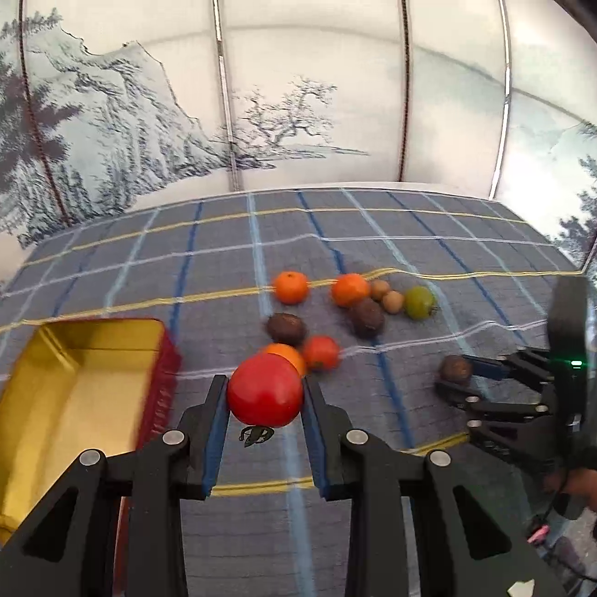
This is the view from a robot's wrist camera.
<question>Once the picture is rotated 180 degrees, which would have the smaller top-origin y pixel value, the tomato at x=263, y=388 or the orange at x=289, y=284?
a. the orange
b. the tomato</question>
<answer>b</answer>
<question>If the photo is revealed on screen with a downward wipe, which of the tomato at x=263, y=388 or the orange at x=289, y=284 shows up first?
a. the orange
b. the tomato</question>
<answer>a</answer>
